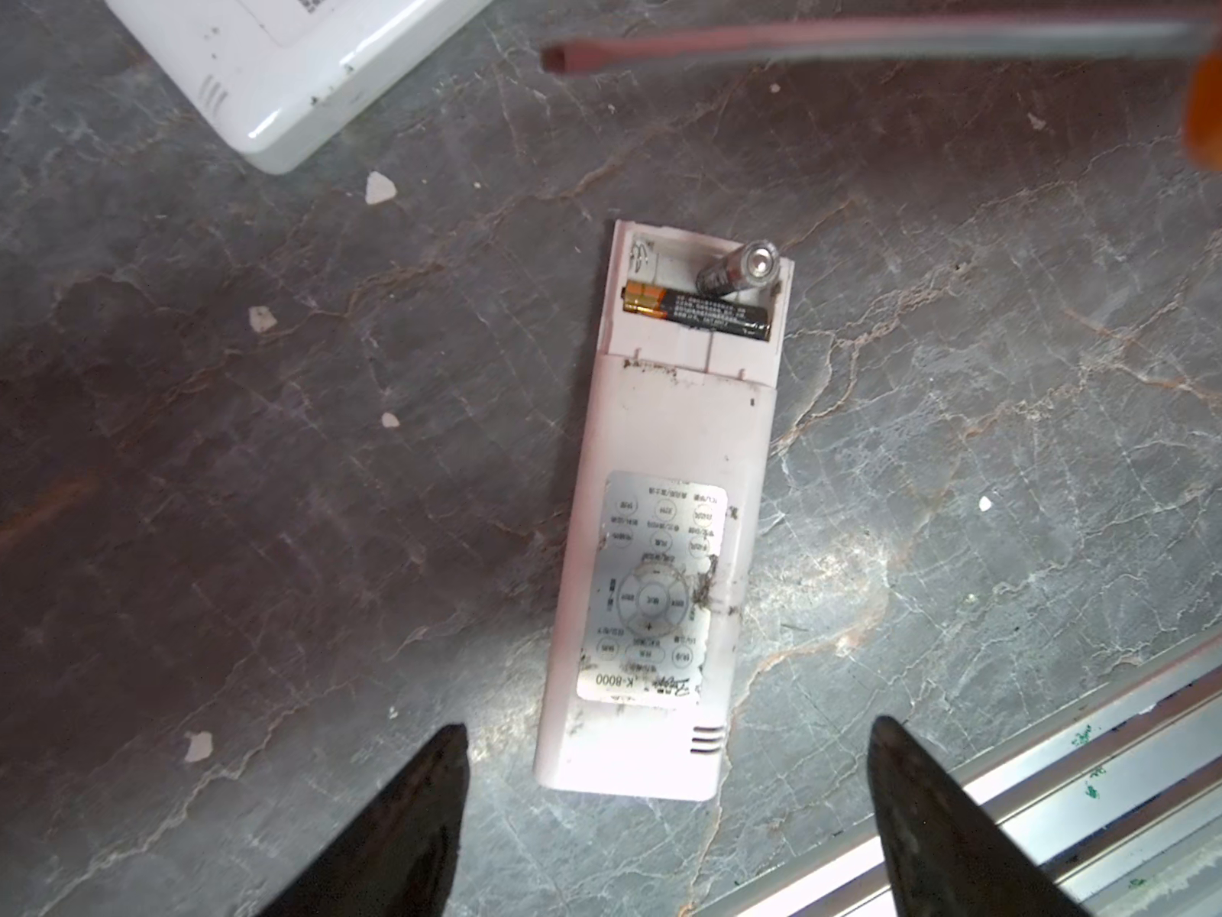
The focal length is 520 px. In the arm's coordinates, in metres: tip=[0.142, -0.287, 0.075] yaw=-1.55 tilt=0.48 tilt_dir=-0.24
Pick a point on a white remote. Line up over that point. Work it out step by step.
White remote: at (681, 406)
Spot straight below the gripper: (637, 645)
Error right in the picture ≈ 0.013 m
Error up in the picture ≈ 0.065 m
Picture right, in the arm's axes = (cos(yaw), sin(yaw)) = (cos(-1.55), sin(-1.55)) = (0.021, -1.000)
Picture up, in the arm's axes = (-sin(yaw), cos(yaw)) = (1.000, 0.021)
Move = error right · picture right + error up · picture up = 0.013 · (0.021, -1.000) + 0.065 · (1.000, 0.021) = (0.065, -0.012) m
Target = tip + move = (0.142, -0.287) + (0.065, -0.012) = (0.207, -0.299) m
Distance to move = √(0.065² + (-0.012)²) = 0.066 m
Already lined up (within 0.02 m)? 0.066 ≥ 0.02, so no
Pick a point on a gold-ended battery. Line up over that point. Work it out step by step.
Gold-ended battery: at (691, 310)
Spot straight below the gripper: (637, 645)
Error right in the picture ≈ 0.016 m
Error up in the picture ≈ 0.091 m
Picture right, in the arm's axes = (cos(yaw), sin(yaw)) = (cos(-1.55), sin(-1.55)) = (0.021, -1.000)
Picture up, in the arm's axes = (-sin(yaw), cos(yaw)) = (1.000, 0.021)
Move = error right · picture right + error up · picture up = 0.016 · (0.021, -1.000) + 0.091 · (1.000, 0.021) = (0.091, -0.014) m
Target = tip + move = (0.142, -0.287) + (0.091, -0.014) = (0.233, -0.301) m
Distance to move = √(0.091² + (-0.014)²) = 0.092 m
Already lined up (within 0.02 m)? 0.092 ≥ 0.02, so no
